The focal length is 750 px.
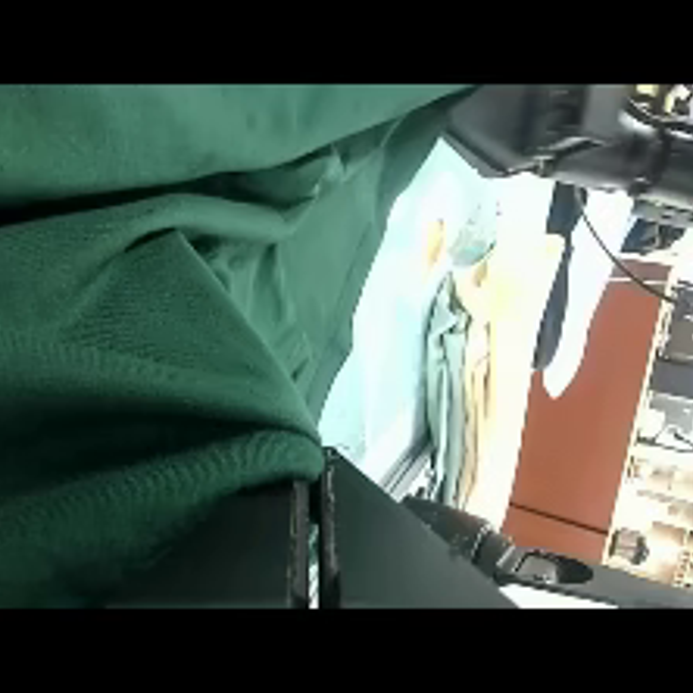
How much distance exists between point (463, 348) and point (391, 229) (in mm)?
157

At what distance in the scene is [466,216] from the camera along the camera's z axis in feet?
2.16

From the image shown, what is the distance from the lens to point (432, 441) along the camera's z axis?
2.250ft

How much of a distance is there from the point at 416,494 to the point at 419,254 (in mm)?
214

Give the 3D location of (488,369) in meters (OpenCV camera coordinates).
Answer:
(0.121, 0.020, 0.642)

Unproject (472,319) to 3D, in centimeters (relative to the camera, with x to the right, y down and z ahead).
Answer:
(10.4, -2.2, 62.2)

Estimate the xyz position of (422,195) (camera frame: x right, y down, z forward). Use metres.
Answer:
(0.055, -0.110, 0.549)

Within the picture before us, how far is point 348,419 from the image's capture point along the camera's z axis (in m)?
0.51

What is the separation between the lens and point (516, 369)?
2.194ft

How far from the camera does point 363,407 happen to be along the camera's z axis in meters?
0.53

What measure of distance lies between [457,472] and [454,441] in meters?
0.03

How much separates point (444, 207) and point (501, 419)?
0.648 feet

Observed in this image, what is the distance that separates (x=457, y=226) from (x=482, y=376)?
0.13 m

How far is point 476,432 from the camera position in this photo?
25.83 inches

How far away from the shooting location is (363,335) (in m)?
0.50

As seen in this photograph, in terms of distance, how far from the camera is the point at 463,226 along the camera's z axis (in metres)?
0.65

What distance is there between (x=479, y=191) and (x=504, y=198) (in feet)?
0.29

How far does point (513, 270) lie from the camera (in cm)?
67.6
